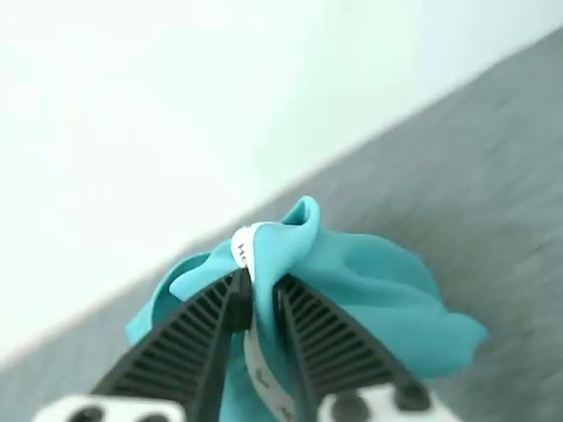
Operator: For the spot at column 464, row 191 and the spot at column 521, row 376, how much farther from the camera is the first (cm)? Leave out the unit.
Robot: 10.0
Operator: Estimate depth: the spot at column 16, row 244. Measure in cm. Leave out the unit.
Robot: 42.8
Operator: Guess how far the spot at column 378, row 181 is from the lens. Measure in cm. Leave out the unit.
Robot: 45.2
Operator: distance camera the spot at column 112, row 53
Measure in cm. Leave out the unit.
Robot: 34.4
Operator: How far back from the lens is the spot at column 68, row 45 (cm)? Leave out the unit.
Robot: 32.9
